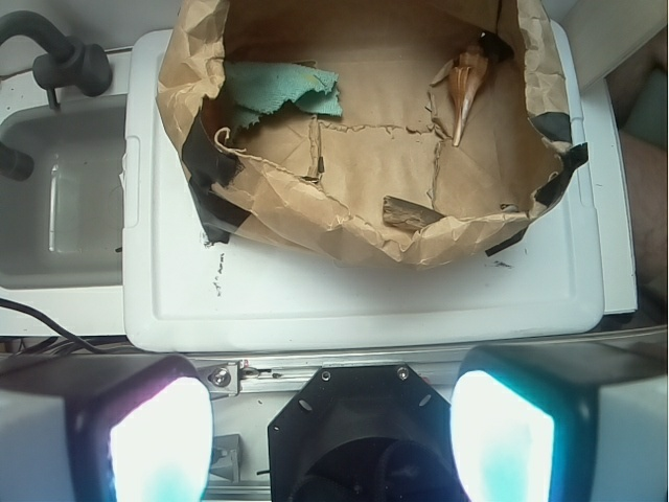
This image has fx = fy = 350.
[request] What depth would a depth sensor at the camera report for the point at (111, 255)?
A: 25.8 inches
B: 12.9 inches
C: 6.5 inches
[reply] B: 12.9 inches
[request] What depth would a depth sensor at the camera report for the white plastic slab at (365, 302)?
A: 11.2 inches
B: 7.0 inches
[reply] A: 11.2 inches
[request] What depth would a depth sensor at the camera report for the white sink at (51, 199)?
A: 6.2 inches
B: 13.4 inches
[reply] B: 13.4 inches
